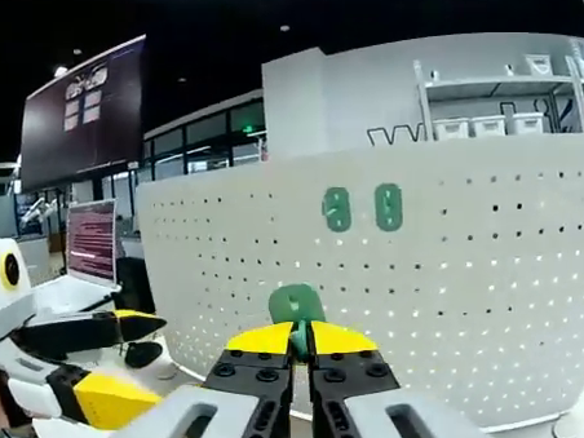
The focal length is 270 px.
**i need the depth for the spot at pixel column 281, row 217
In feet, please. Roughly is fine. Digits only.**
1

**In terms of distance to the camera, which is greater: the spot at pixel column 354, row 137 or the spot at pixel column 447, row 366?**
spot at pixel column 354, row 137

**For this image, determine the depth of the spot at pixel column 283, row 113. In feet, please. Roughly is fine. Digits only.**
9

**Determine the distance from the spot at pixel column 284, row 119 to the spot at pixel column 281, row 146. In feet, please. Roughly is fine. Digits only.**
1

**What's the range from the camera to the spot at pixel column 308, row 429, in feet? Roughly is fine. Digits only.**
1

